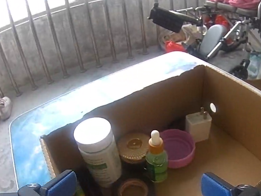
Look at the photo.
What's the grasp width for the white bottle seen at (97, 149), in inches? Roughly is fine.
Approx. 2 in.

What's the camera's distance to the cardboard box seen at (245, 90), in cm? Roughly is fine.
Approx. 30 cm.

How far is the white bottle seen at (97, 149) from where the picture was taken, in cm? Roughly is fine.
Approx. 26 cm.

